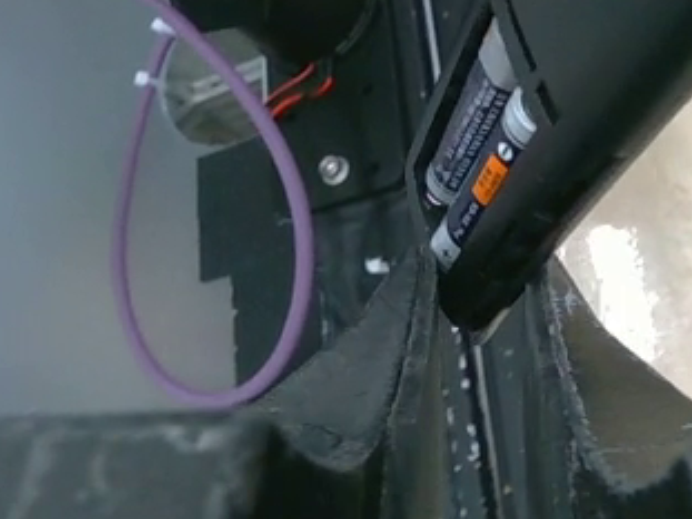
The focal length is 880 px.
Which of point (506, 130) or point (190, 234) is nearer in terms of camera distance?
point (506, 130)

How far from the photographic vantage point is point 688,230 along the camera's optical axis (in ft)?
1.05

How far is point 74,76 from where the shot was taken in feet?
1.72

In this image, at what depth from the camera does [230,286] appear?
1.393 feet

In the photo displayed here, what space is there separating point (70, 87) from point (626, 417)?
49.7 centimetres

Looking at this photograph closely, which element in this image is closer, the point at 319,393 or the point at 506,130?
the point at 319,393

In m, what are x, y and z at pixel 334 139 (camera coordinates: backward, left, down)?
(-0.406, 0.005, -0.056)

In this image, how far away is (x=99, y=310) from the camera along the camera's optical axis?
0.47 metres

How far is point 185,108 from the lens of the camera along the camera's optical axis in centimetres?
46.8

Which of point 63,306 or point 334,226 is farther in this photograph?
point 63,306

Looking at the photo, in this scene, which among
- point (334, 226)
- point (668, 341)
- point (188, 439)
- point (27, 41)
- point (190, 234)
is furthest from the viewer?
point (27, 41)

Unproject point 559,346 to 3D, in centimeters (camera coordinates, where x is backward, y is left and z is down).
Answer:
(-9.8, -2.4, 1.0)

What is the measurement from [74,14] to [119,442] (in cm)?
54.8

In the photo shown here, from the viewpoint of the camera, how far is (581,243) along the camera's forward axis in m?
0.34

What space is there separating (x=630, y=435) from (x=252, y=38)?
1.162ft

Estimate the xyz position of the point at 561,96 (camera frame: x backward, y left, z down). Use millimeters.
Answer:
(-93, -24, -18)

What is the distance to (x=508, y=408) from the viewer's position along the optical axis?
347 mm

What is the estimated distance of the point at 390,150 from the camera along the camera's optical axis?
389mm

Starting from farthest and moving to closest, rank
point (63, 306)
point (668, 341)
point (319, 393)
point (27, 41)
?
point (27, 41), point (63, 306), point (668, 341), point (319, 393)

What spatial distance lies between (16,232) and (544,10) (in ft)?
1.54

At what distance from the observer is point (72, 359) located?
18.50 inches

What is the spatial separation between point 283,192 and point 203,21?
93mm

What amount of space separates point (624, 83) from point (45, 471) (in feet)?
0.21
